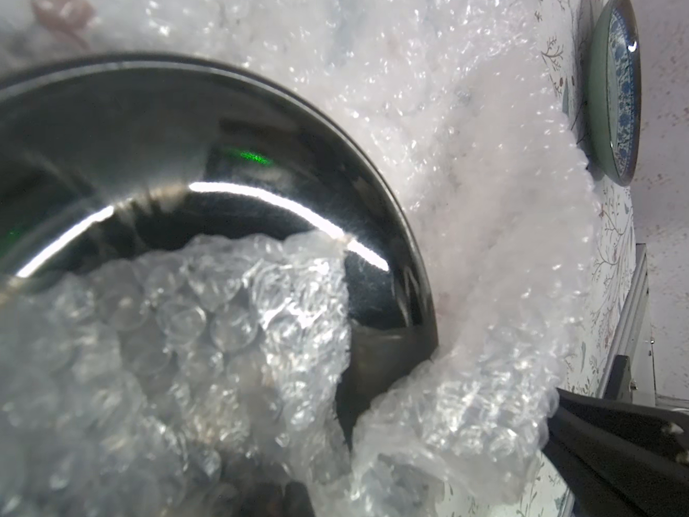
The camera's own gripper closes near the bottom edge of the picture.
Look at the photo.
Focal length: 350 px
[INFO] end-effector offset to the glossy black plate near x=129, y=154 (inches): left by 1 / up by 3 / forward by 1
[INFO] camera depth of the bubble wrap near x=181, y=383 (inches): 3
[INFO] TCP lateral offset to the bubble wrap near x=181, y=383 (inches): left by 1
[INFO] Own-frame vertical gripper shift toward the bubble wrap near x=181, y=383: up
